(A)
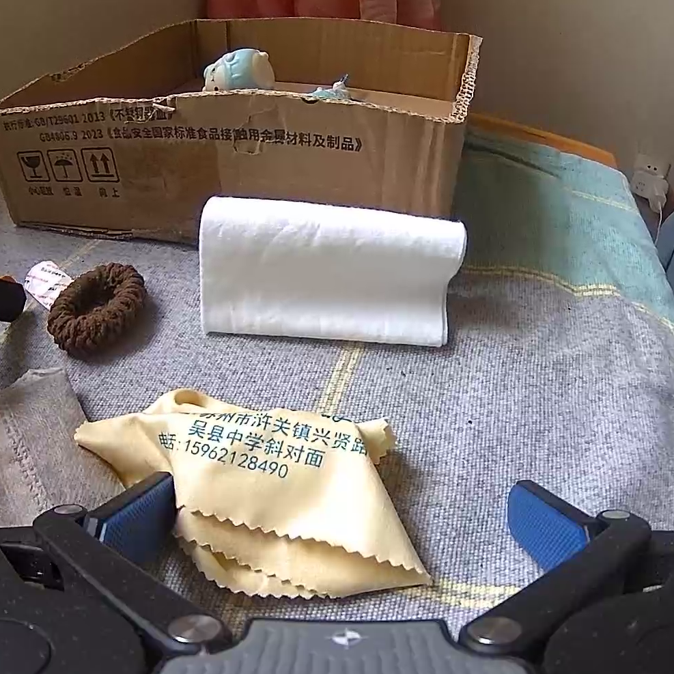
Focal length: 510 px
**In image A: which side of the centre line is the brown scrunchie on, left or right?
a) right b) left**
b

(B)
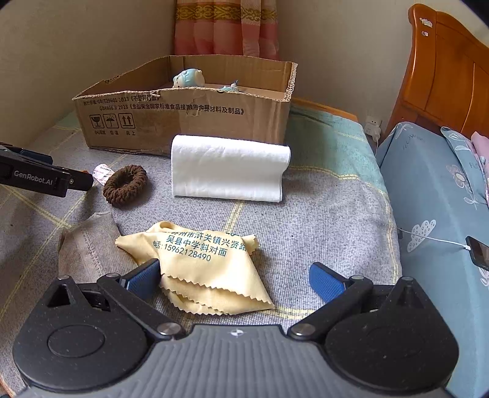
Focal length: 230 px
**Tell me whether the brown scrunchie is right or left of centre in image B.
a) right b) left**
b

